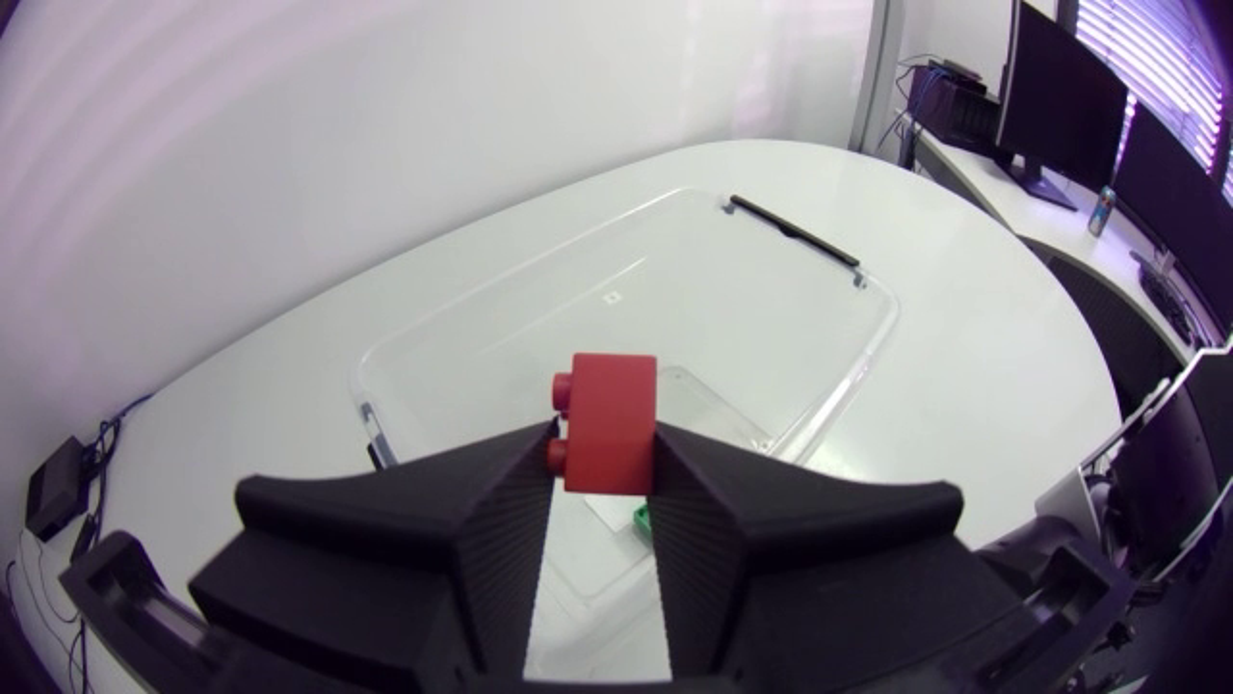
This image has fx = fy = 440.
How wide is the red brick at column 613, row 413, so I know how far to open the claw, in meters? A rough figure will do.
~0.02m
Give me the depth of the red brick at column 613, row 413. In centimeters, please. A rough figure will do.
~10cm
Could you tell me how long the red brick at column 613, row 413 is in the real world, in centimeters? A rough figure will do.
~3cm
